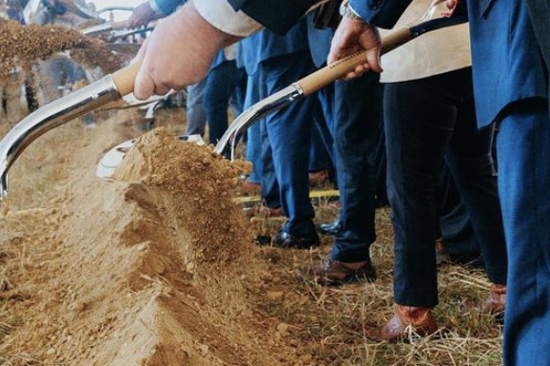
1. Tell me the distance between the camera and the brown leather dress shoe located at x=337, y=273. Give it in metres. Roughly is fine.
2.3
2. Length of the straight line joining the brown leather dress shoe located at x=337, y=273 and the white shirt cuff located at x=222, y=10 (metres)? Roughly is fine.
1.3
